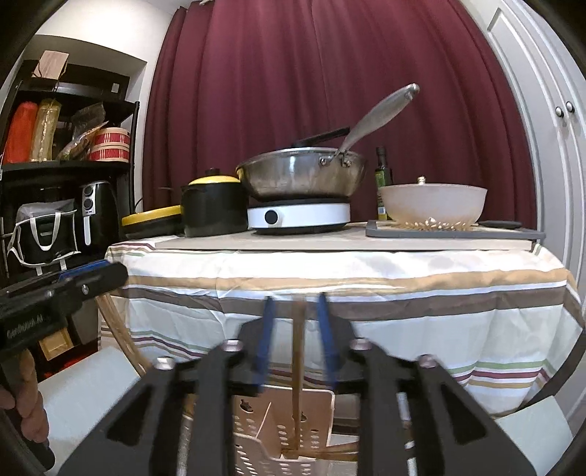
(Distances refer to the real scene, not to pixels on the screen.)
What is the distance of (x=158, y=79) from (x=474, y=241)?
5.070 ft

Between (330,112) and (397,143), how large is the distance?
0.892 feet

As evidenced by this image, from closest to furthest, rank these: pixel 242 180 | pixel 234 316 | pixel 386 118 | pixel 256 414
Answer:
pixel 256 414 → pixel 386 118 → pixel 234 316 → pixel 242 180

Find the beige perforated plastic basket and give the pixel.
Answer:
[255, 454]

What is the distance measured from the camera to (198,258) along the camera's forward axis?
0.43m

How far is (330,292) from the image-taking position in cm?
29.8

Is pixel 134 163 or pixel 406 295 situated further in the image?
pixel 134 163

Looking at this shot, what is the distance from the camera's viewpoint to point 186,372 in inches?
2.53

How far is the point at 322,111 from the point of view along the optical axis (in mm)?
741

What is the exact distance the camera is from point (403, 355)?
0.890 feet

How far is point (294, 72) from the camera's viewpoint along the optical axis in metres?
0.75

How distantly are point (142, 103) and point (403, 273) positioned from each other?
1.42m

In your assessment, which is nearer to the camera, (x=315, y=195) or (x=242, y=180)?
(x=315, y=195)

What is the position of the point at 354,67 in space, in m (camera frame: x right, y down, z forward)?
(0.230, -0.698, 0.645)

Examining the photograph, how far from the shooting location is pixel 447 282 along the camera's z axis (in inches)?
9.58

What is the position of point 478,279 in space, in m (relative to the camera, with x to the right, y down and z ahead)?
(0.248, 0.045, 0.226)

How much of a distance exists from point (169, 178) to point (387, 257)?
3.532 feet

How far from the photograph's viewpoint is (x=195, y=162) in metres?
0.97

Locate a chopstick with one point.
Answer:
(296, 369)
